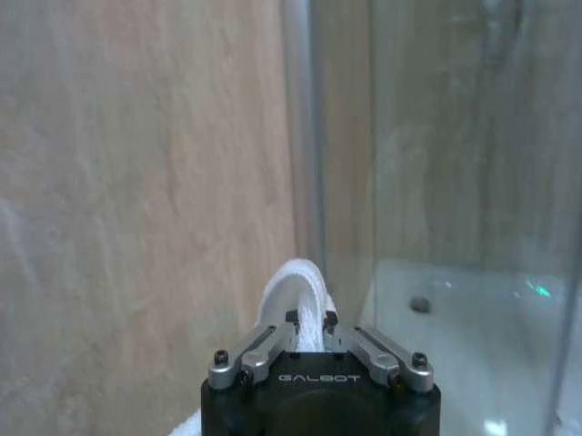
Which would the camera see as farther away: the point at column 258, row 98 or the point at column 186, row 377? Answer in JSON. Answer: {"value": "point at column 258, row 98"}
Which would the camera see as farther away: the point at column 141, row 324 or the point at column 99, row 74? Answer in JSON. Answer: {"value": "point at column 141, row 324"}
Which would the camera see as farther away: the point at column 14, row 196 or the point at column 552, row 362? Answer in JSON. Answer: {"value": "point at column 552, row 362"}
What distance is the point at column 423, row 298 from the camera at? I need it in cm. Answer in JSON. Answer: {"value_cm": 45.2}
